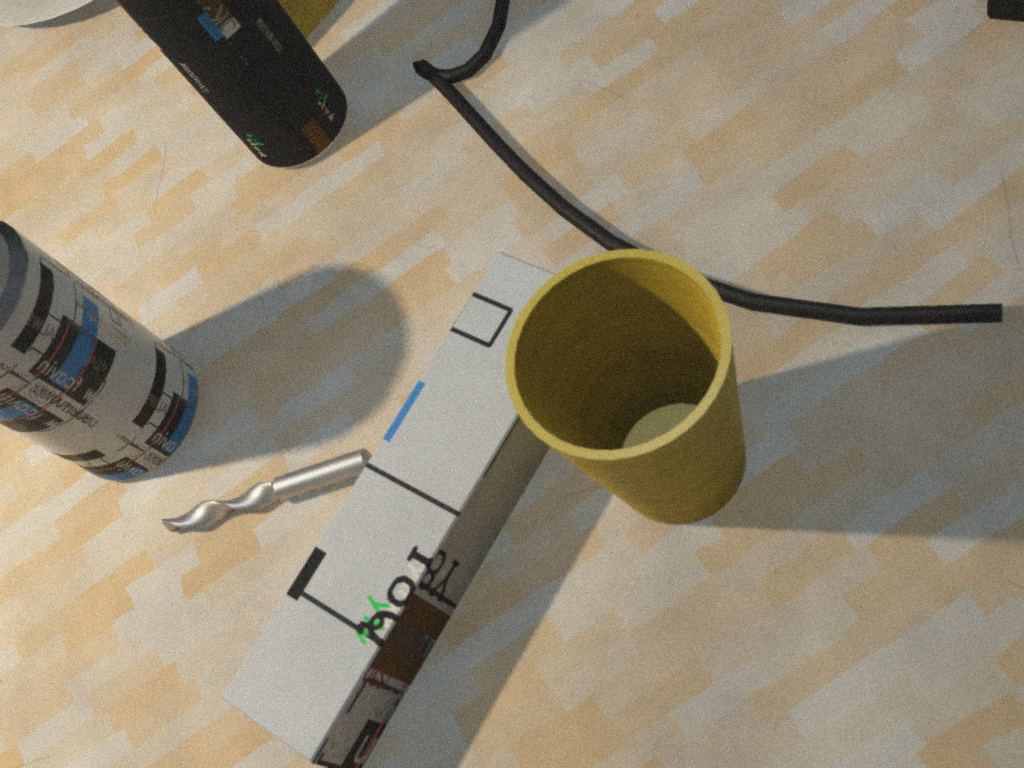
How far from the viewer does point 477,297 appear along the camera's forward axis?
460 mm

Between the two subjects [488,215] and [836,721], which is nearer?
[836,721]

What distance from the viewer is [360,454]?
1.577 feet

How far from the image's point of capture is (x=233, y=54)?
498 millimetres

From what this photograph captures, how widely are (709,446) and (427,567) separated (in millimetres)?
114

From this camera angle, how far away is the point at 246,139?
1.809ft

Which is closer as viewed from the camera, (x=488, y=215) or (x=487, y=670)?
(x=487, y=670)

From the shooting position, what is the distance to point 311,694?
1.362ft

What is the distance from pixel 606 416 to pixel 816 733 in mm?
130

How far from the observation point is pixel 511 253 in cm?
51.0

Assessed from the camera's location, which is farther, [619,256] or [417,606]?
[417,606]

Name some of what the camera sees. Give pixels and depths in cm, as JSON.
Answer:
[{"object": "cup", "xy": [634, 381], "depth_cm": 43.5}]

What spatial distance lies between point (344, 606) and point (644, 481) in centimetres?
12.4

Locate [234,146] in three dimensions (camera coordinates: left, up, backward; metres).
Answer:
(0.138, 0.118, -0.590)

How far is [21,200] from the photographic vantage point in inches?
24.61

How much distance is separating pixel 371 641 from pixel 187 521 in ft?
0.405

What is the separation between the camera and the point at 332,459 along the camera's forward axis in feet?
1.592

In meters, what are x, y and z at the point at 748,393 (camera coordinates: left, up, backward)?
(-0.089, -0.004, -0.448)
